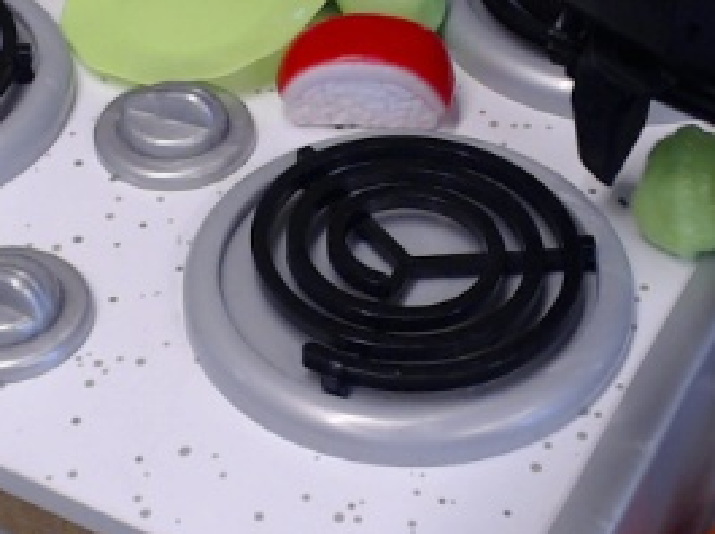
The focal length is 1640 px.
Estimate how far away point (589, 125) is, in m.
0.49
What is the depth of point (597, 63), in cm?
46.6
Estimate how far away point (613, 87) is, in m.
0.47
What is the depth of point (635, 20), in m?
0.46
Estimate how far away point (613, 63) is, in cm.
47.0
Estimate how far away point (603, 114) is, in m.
0.48
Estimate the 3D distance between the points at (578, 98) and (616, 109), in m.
0.02
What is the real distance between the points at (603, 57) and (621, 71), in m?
0.007
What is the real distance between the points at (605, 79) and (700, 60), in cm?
3.2
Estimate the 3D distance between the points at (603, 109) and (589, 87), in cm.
0.9
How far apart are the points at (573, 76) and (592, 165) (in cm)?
4.1
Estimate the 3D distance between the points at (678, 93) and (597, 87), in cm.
2.3
